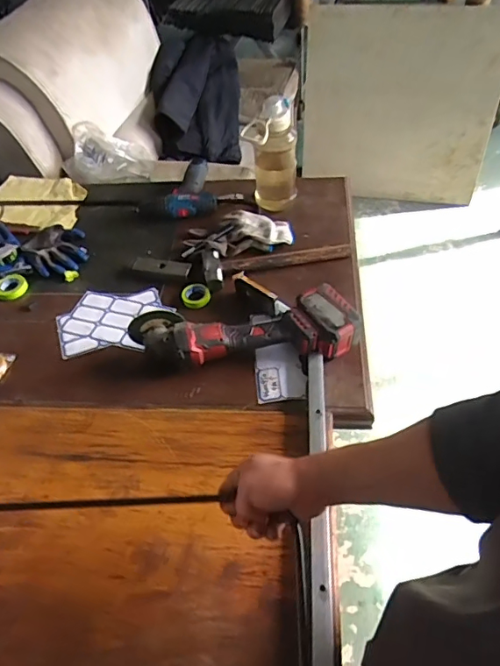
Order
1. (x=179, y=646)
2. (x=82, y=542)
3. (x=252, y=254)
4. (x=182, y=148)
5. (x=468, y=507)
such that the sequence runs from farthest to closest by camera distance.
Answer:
(x=182, y=148), (x=252, y=254), (x=82, y=542), (x=179, y=646), (x=468, y=507)

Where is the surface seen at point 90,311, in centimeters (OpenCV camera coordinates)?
(-32.5, -4.4, 103.4)

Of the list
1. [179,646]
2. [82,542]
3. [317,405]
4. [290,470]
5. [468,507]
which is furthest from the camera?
[317,405]

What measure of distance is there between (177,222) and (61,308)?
1.116 ft

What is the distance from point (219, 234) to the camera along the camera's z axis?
1127 mm

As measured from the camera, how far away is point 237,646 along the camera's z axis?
0.627 m

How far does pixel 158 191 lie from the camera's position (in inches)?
53.47

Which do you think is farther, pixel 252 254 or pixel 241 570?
pixel 252 254

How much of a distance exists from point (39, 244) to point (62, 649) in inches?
33.37

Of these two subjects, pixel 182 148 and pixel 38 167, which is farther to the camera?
pixel 182 148

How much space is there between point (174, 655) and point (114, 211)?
93.4 cm

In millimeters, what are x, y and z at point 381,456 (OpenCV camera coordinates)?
(138, 130, 533)

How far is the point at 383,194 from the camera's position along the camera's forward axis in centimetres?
248.0

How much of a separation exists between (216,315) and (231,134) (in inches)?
54.14

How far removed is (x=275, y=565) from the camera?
69.0 cm

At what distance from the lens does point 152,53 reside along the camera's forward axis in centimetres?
234.5

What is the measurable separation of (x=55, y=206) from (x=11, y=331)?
440 millimetres

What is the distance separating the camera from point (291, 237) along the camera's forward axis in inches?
43.16

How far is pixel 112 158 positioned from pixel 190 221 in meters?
0.792

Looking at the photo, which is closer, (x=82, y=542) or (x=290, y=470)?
(x=290, y=470)

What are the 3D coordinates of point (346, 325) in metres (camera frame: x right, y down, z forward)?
(0.163, -0.013, 0.861)

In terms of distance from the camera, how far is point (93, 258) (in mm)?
1155

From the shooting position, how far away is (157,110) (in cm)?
214.3
